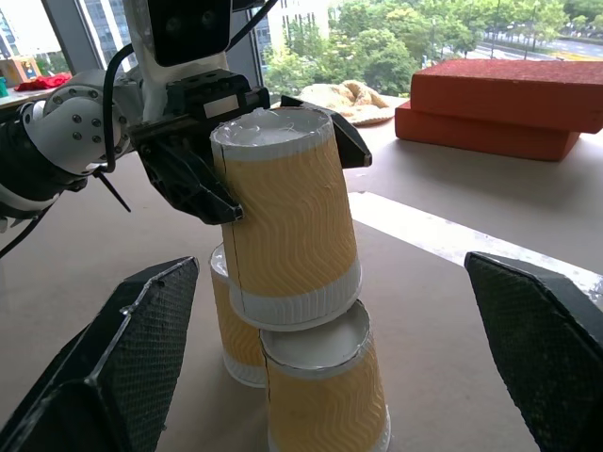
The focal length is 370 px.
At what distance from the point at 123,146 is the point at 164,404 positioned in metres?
0.255

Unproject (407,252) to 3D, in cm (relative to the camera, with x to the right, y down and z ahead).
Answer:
(10.3, 2.5, 33.8)

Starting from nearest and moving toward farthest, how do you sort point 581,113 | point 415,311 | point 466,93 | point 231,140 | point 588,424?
1. point 588,424
2. point 231,140
3. point 415,311
4. point 581,113
5. point 466,93

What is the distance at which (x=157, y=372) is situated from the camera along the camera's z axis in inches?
2.92

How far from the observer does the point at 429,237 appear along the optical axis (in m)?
0.352

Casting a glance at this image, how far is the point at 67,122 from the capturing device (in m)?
0.261

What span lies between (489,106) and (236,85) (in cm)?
37.8

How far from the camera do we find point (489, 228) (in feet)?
1.152

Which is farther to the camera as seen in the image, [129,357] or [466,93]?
[466,93]

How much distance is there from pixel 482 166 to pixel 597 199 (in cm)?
12.9

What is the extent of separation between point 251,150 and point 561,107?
0.417 meters

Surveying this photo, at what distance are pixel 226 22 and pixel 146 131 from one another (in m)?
0.073

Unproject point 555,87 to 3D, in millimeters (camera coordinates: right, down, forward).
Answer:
(284, -151, 398)

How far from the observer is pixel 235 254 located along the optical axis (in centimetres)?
16.6

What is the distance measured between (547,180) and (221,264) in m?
0.386

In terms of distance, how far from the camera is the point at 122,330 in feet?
0.210

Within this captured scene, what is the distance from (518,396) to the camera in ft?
0.253

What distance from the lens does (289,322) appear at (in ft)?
0.541

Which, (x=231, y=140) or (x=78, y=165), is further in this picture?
(x=78, y=165)

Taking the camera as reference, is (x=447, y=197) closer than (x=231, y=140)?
No

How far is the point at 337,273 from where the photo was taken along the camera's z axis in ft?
0.545

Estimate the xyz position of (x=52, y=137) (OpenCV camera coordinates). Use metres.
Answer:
(-0.173, -0.063, 0.263)

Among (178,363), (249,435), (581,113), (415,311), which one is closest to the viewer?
(178,363)
